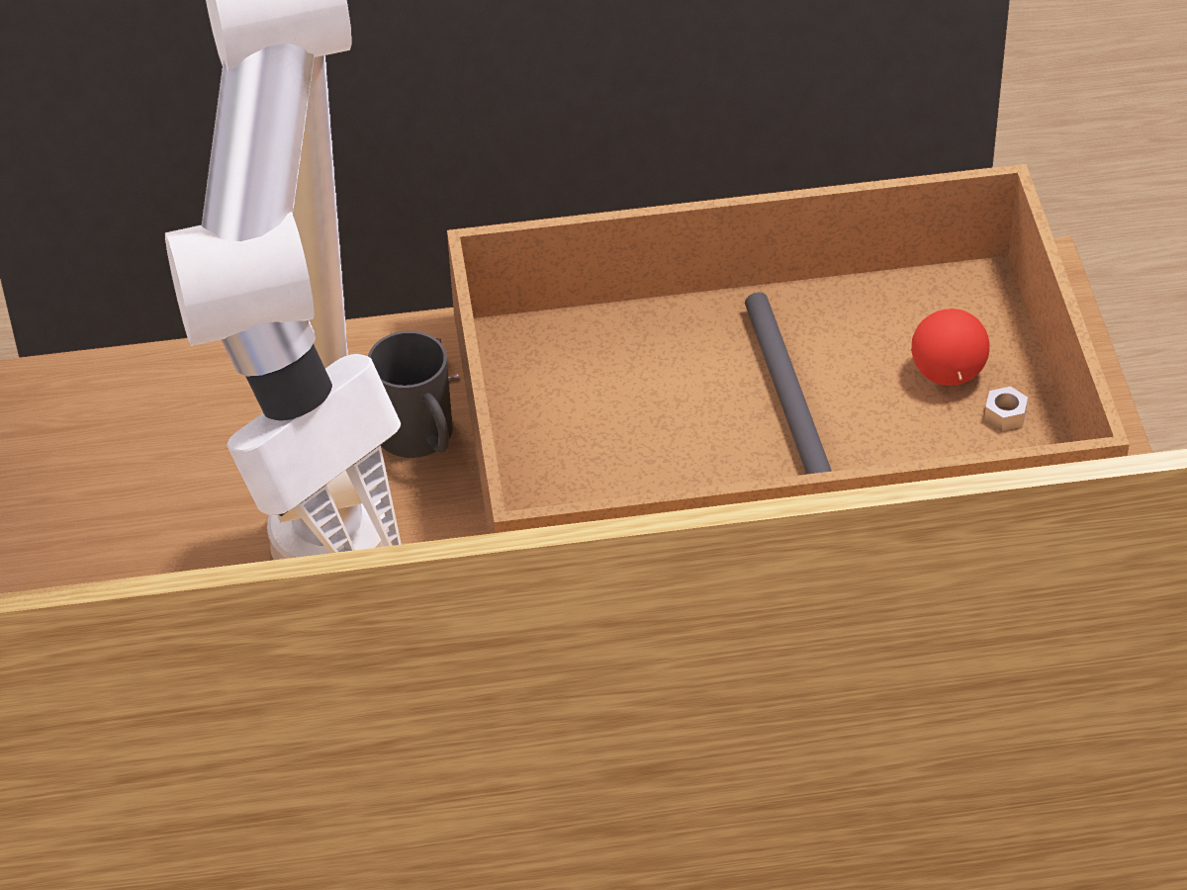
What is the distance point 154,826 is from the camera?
2.49 metres

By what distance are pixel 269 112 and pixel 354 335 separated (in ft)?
2.77

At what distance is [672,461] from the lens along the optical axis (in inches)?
114.42

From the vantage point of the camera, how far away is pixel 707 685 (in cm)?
245.5

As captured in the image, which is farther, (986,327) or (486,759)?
(986,327)

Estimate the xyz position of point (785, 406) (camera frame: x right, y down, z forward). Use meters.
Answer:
(0.192, -0.038, 2.926)

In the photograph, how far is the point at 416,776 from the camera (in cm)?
249.0

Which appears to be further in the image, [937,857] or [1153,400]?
[1153,400]

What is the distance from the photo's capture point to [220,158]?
2221mm

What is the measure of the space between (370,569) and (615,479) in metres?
0.64

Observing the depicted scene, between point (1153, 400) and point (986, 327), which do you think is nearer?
point (986, 327)

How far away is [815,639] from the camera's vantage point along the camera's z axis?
243.0cm

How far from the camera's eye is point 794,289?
3069 millimetres

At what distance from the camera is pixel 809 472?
2.87 m

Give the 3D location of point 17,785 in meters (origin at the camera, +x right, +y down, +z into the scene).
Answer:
(-0.476, 0.281, 2.422)

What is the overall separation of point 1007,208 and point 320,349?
84.3cm

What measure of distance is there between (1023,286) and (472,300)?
0.57 meters

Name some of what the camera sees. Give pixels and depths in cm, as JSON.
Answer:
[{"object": "mug", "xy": [415, 392], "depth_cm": 285.6}]
